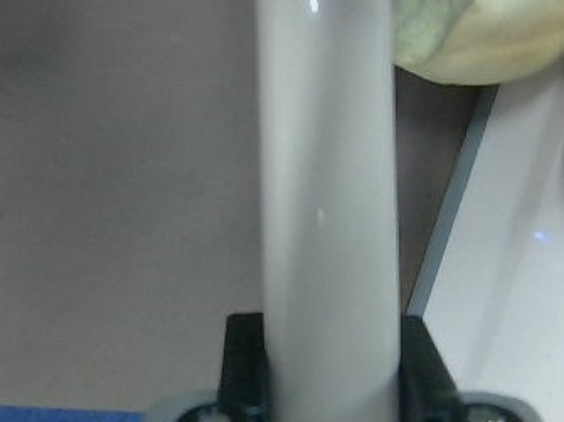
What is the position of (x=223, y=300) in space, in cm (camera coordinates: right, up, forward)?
(-1.7, -2.6, 23.4)

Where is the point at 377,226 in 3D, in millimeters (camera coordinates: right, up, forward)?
(17, -3, 136)

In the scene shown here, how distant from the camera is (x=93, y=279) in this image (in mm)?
219

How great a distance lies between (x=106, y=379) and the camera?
8.84 inches

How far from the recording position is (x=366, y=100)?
0.135m

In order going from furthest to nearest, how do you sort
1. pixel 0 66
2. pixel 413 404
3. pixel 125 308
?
pixel 125 308 > pixel 0 66 > pixel 413 404

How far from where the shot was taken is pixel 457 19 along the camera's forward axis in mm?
210

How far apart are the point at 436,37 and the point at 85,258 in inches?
4.45

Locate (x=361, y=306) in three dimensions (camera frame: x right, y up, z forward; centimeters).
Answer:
(1.3, -1.6, 13.5)

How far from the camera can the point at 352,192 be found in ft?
0.442

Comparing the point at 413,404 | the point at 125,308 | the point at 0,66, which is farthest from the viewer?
the point at 125,308

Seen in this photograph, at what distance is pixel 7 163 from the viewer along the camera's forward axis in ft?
0.671

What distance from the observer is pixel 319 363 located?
0.135 meters

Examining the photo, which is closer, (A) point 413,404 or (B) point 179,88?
(A) point 413,404

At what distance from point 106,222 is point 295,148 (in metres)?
0.097

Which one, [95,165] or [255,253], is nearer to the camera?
[95,165]

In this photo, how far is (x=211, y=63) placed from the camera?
22.1 centimetres

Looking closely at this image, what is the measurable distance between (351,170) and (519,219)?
0.485ft

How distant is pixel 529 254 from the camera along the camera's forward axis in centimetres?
26.9

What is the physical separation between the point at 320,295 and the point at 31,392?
0.117 meters

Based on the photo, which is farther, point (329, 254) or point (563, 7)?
point (563, 7)

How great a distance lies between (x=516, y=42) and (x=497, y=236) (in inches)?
2.75

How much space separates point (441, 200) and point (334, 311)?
0.128 metres
